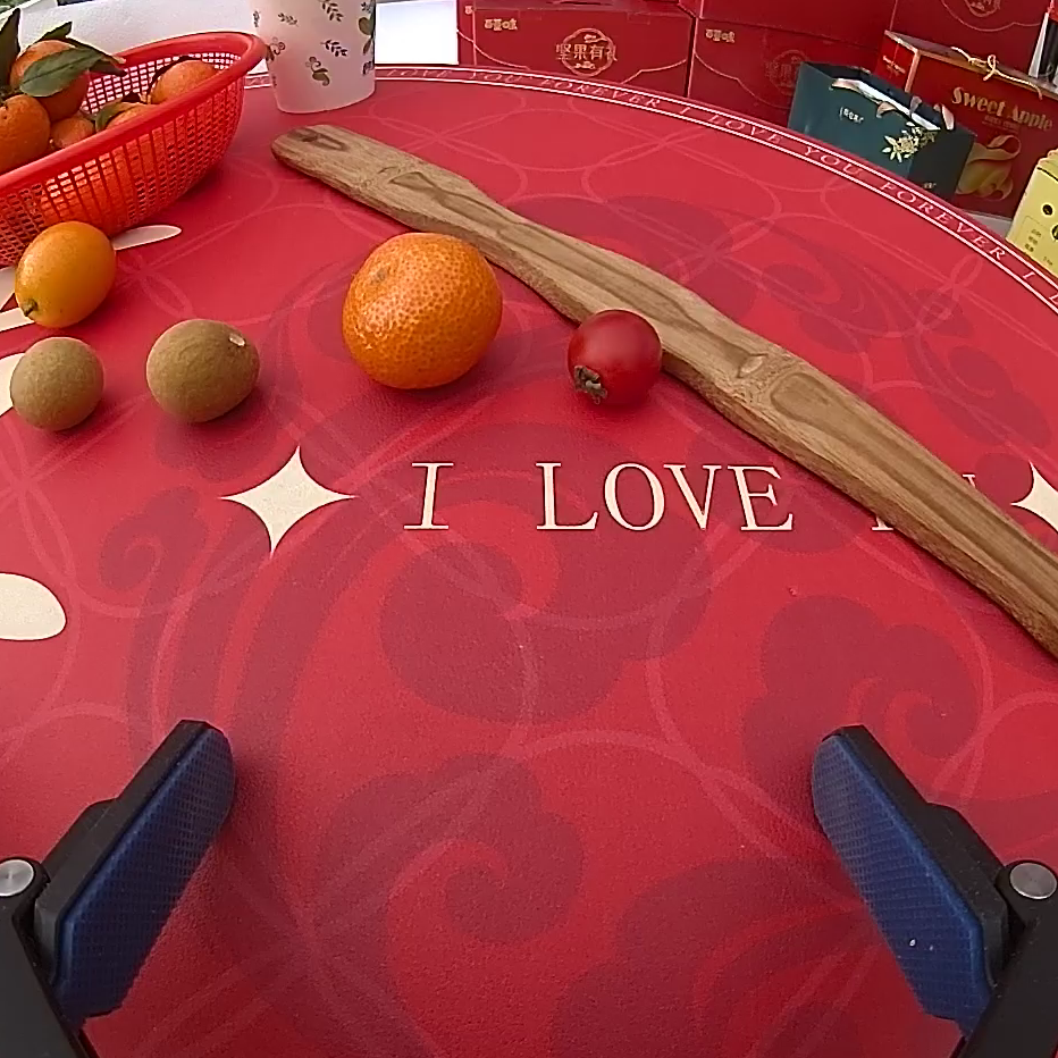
(1) After rotating the picture a whole turn, is the tangerine at (422,308) on the right or left of the red fruit at (612,354)?
(A) right
(B) left
Solution: B
(2) If someone named the wrong side of the long wooden back scratcher at (971,528) for the red fruit at (612,354) from the camera's view, which side would the error say: left or right?
(A) right
(B) left
Solution: A
(3) Scanning the image from right to left, is the tangerine at (422,308) passed before the long wooden back scratcher at (971,528)?
(A) no
(B) yes
Solution: A
